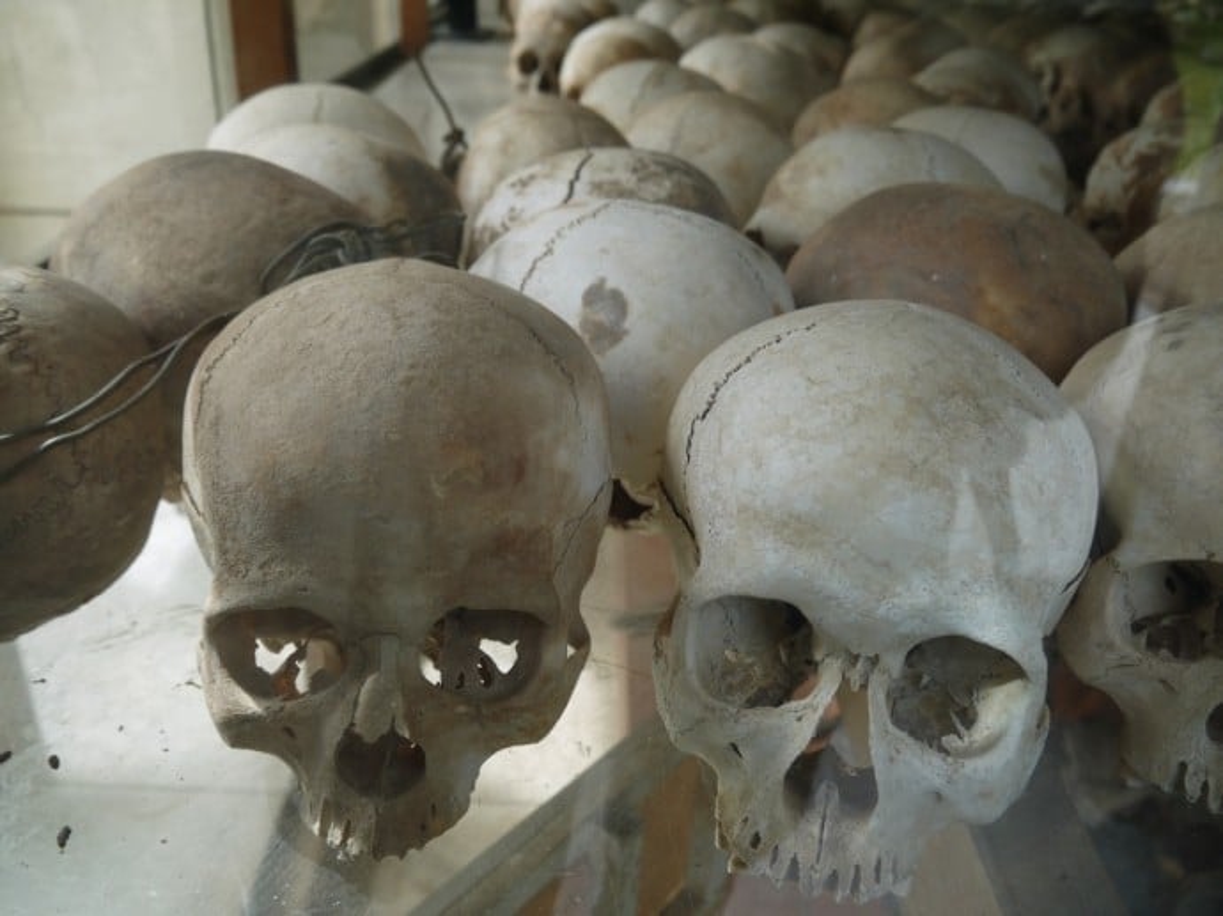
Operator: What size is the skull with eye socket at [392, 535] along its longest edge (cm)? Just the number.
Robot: 17.5
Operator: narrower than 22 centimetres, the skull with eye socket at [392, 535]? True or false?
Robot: True.
